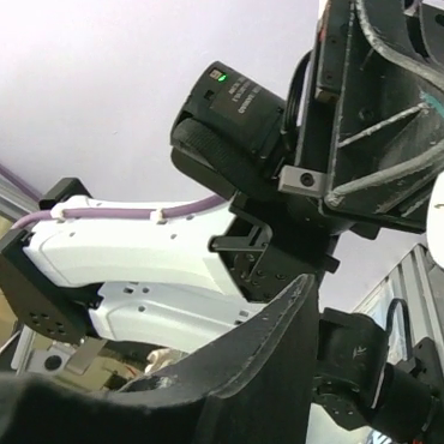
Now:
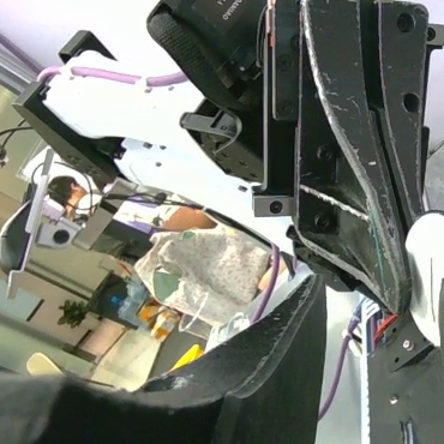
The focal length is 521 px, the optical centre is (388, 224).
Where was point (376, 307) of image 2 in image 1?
[388, 439]
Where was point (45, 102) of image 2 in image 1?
[26, 249]
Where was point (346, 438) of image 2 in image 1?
out of view
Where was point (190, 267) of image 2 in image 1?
hidden
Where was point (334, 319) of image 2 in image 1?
out of view
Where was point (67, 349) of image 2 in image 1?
out of view
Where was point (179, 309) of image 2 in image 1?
hidden
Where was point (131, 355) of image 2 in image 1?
out of view
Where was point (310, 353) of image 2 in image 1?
on the gripper
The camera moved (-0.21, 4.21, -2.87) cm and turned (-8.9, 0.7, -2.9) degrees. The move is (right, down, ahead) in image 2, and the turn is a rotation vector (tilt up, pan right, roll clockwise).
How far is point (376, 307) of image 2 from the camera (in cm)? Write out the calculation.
In image 1: (388, 439)
Lens distortion: small
With the camera's turn undone = (388, 439) rotated by (8.9, -0.7, 2.9) degrees = (373, 349)
Shift in y = 349 − 307 = 42 px
Pixels from centre = 349 − 224 = 125 px
Depth = (focal length × move down − pixels from centre × move ahead) / shift = (521 × 4.21 − 125 × (-2.87)) / 42 = (2193.41 − (-358.75)) / 42 = 2552.16 / 42 = 60.8 cm
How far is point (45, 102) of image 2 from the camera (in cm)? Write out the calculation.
In image 1: (26, 249)
Lens distortion: too large to triangulate
Depth ≈ 43.3 cm
